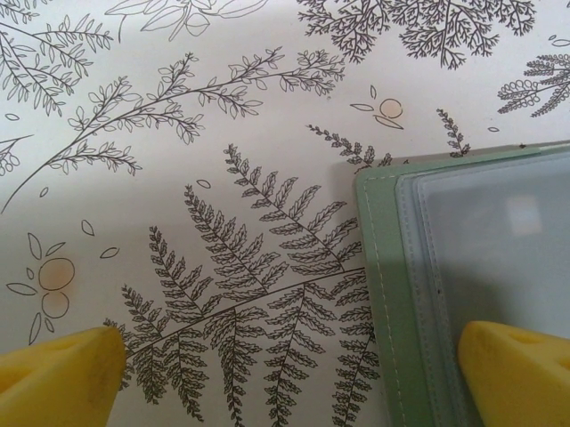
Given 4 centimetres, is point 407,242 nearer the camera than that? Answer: nope
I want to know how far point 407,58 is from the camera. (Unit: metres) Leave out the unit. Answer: 0.120
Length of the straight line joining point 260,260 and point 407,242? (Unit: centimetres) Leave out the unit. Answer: 4.5
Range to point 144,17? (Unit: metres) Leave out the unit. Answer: 0.132
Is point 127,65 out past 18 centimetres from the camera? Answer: nope
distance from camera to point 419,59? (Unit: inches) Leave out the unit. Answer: 4.7
